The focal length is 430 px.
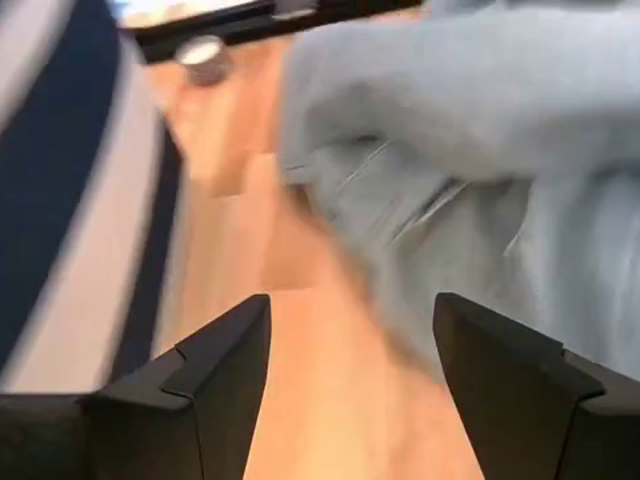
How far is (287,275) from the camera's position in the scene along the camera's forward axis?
383 millimetres

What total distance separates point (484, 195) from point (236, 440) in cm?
25.6

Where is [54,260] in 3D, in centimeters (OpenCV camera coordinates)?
(-13.9, 1.1, 22.1)

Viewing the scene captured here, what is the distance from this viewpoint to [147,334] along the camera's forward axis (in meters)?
0.321

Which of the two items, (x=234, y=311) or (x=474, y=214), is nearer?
(x=234, y=311)

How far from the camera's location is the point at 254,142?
512 mm

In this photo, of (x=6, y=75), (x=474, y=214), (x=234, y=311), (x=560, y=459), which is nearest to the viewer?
(x=560, y=459)

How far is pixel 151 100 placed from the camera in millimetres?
365

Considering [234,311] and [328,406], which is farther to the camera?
[328,406]

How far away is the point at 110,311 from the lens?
0.889 ft

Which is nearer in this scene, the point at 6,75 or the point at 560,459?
the point at 560,459

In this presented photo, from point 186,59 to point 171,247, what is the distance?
0.355 m

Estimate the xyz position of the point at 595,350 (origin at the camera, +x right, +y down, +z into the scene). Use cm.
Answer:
(15.7, 6.3, 24.8)

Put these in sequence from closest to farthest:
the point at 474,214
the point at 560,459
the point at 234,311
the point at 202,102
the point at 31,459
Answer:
the point at 31,459 → the point at 560,459 → the point at 234,311 → the point at 474,214 → the point at 202,102

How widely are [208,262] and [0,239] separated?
0.229m

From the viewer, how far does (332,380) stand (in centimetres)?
32.2

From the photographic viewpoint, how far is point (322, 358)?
1.097ft

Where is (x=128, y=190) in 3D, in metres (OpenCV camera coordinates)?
(-0.137, -0.036, 0.305)

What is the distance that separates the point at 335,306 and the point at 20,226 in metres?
0.230

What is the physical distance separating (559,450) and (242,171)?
17.92 inches

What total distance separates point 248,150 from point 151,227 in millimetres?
199

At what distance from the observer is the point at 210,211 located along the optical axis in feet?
1.501

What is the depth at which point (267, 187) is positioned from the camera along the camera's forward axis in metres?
0.460
